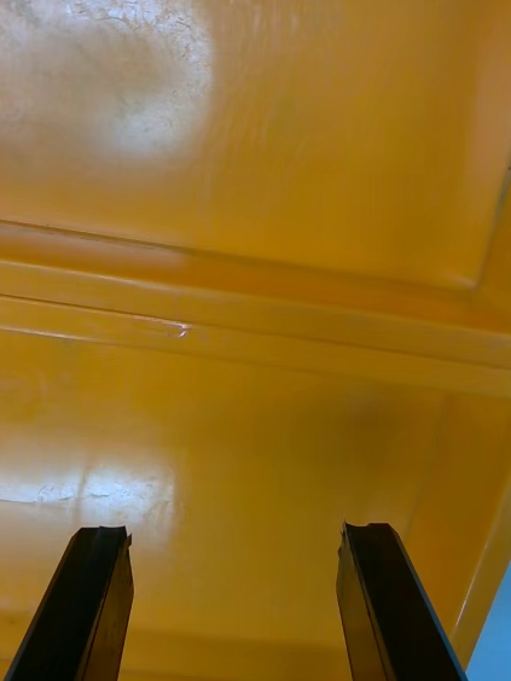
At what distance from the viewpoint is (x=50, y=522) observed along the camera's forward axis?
30.0 cm

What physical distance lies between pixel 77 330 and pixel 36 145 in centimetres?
10.6

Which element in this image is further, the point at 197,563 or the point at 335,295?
the point at 197,563

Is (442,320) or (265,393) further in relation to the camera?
(265,393)

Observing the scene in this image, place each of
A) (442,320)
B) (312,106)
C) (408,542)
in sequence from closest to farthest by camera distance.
1. (442,320)
2. (312,106)
3. (408,542)

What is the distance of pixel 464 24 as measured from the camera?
22.0cm

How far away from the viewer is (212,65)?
0.221 metres

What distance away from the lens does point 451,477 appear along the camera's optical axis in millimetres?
274

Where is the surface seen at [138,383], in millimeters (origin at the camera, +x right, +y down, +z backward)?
(-67, 24, -272)

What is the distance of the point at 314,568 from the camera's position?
320mm

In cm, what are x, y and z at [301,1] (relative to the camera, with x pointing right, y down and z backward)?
(2.2, -15.9, -21.4)

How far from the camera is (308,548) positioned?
31.5cm

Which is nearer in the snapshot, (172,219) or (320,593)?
(172,219)

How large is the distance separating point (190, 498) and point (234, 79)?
0.784 feet

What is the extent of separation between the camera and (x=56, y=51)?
0.215m

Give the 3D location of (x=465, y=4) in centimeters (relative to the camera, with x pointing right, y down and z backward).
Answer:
(9.9, -15.9, -21.8)

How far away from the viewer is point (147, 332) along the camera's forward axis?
0.196m

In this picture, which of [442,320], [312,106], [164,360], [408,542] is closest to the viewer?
[442,320]

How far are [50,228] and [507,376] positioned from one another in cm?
23.1

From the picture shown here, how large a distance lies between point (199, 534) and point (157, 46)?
0.917 ft

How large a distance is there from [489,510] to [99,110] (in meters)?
0.274

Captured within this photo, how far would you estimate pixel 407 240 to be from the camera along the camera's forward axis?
0.830 feet

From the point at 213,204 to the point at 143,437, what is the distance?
0.465 feet
